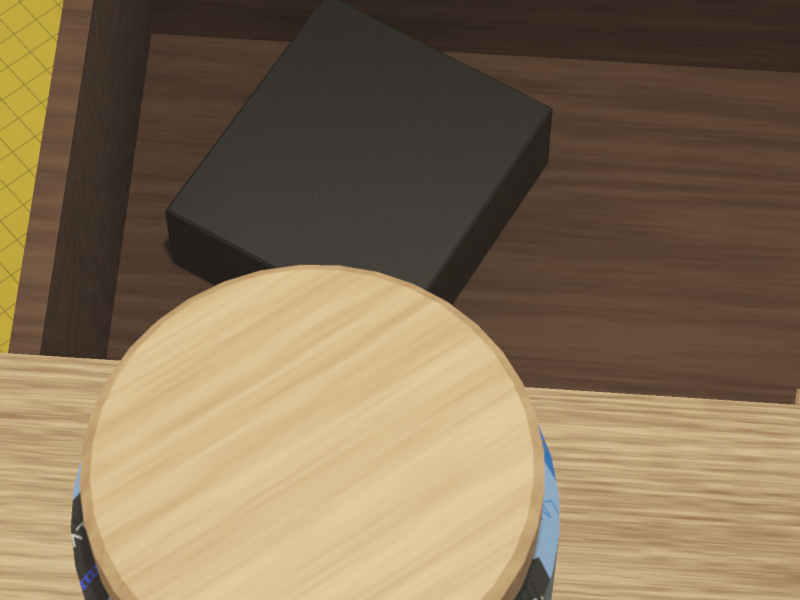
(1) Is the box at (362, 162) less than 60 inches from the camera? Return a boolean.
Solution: True
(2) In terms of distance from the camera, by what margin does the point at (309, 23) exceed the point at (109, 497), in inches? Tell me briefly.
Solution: by 13.9 inches
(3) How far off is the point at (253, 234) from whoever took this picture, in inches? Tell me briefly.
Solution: 31.0 inches or so.
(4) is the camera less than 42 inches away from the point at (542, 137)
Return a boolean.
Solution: True
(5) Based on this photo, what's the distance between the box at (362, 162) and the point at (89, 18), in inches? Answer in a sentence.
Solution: That's roughly 4.0 inches.
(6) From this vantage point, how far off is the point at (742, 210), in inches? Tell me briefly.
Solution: Close to 32.7 inches.
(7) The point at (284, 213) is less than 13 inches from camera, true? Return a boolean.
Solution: False
